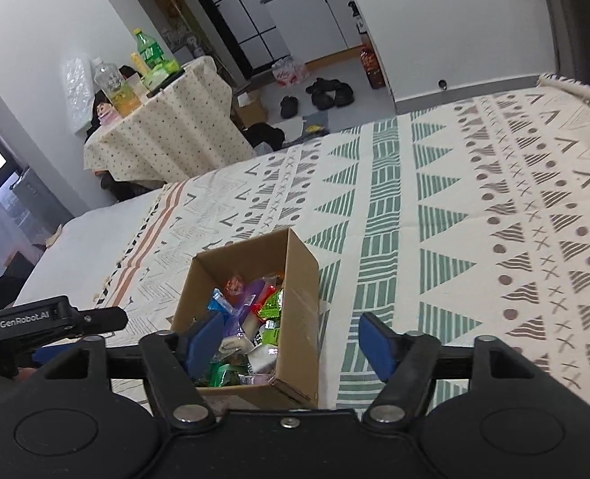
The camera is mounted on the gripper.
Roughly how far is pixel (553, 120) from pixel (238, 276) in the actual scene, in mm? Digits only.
591
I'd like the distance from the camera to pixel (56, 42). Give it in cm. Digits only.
132.5
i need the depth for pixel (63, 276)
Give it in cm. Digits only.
91.8
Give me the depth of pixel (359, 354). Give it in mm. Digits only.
351
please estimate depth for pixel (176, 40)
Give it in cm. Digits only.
266.5
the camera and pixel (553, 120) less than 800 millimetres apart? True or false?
True.
